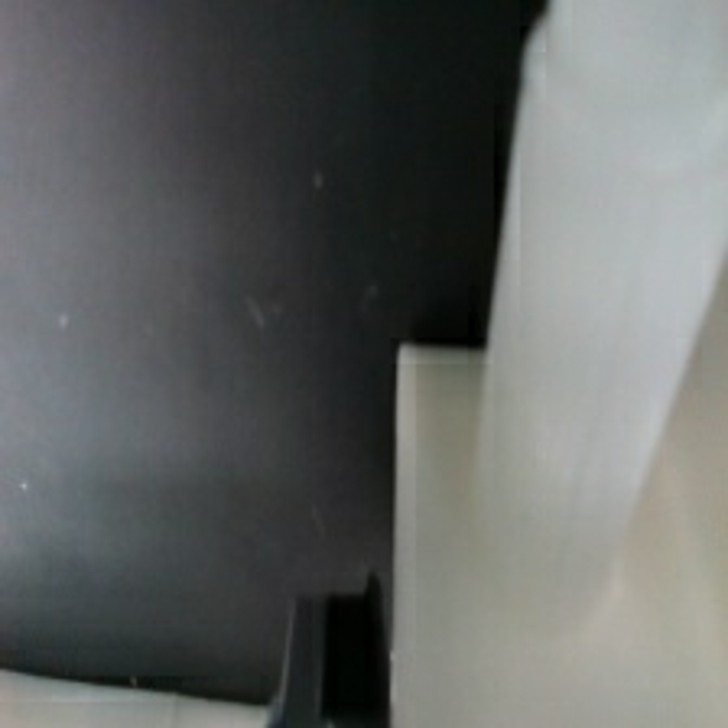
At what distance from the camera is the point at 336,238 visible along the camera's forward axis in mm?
63

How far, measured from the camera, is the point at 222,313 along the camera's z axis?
70 mm

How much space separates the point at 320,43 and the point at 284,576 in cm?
6.2

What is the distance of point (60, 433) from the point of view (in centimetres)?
8.4

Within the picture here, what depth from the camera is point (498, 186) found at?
0.189 feet

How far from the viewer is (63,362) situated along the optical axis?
7.7cm

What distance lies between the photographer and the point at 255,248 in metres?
0.065

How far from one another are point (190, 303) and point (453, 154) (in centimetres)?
3.7

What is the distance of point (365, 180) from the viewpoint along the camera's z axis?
0.193ft

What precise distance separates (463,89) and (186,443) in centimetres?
5.4

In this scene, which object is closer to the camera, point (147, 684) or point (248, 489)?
point (248, 489)

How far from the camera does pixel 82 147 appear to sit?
0.199 ft

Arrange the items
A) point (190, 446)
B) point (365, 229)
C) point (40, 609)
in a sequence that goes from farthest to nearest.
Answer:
point (40, 609) > point (190, 446) > point (365, 229)

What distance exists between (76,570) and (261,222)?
0.068m

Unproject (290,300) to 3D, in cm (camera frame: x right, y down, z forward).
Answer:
(-1.0, -0.4, 6.8)

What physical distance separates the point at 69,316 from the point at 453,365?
2.11 inches

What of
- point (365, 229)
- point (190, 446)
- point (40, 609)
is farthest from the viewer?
point (40, 609)

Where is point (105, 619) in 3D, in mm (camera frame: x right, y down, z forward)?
(-56, 31, 110)

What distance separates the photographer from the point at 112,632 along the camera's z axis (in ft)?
0.369

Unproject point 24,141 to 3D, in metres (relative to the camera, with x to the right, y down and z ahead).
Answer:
(-0.041, -0.014, 0.061)

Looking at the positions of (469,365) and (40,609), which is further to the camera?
(40,609)

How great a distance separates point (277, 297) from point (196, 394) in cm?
1.9

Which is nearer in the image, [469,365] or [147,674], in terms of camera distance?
[469,365]
